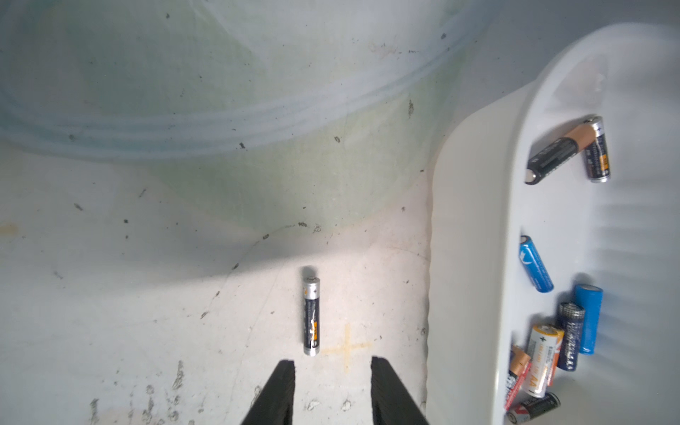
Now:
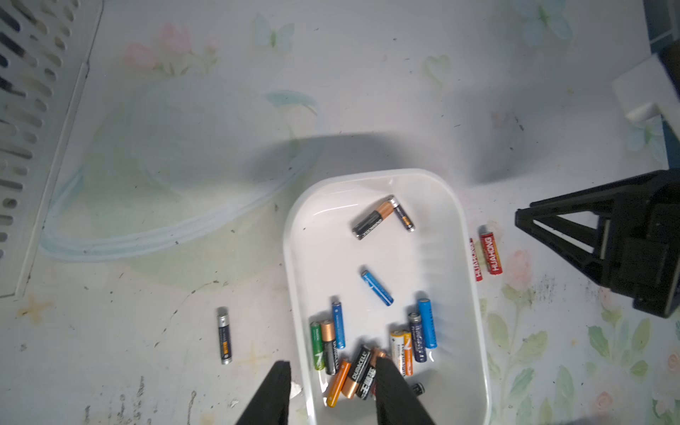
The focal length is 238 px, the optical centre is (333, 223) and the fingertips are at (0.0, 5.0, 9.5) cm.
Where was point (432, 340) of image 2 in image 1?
[589, 344]
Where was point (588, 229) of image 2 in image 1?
out of view
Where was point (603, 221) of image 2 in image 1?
out of view
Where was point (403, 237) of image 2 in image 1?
[583, 190]
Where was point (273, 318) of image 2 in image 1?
[382, 292]
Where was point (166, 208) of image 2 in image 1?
[225, 75]
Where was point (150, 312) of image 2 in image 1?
[194, 264]
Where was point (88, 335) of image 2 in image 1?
[90, 292]
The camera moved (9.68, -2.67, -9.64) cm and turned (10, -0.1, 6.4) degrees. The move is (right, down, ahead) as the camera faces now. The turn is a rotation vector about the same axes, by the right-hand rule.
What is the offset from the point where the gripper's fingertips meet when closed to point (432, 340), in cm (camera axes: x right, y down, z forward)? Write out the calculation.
Match in image 1: (589, 344)
Lens distortion: small
Without the rotation = (589, 344) rotated by (-10, 0.1, -6.4) degrees = (632, 368)
Disparity in x = 632 − 432 = 200 px
Pixels from centre = 632 − 333 = 299 px
Depth = (focal length × move right − pixels from centre × move ahead) ÷ disparity = (238 × 9.68 − 299 × (-9.64)) ÷ 200 = (2303.84 − (-2882.36)) ÷ 200 = 5186.2 ÷ 200 = 25.9 cm
Right of the camera ≈ 10.8 cm
Down from the camera ≈ 11.9 cm
Offset = (right, down, depth) − fingertips = (10.8, 11.9, 25.9) − (0.0, 5.0, 9.5) = (10.8, 6.9, 16.4) cm
Would the fingertips close on that exact spot? no
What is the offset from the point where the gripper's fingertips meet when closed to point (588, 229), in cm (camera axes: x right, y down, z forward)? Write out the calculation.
Match in image 1: out of view, so can't triangulate
Depth by eye ≈ 18.2 cm
Right of the camera = (x − centre x) × depth ÷ focal length = (588 − 333) × 18.2 ÷ 238 = 19.5 cm
Down from the camera = (y − centre y) × depth ÷ focal length = (229 − 223) × 18.2 ÷ 238 = 0.5 cm
Offset = (right, down, depth) − fingertips = (19.5, 0.5, 18.2) − (0.0, 5.0, 9.5) = (19.5, -4.5, 8.7) cm
Would the fingertips close on that exact spot? no
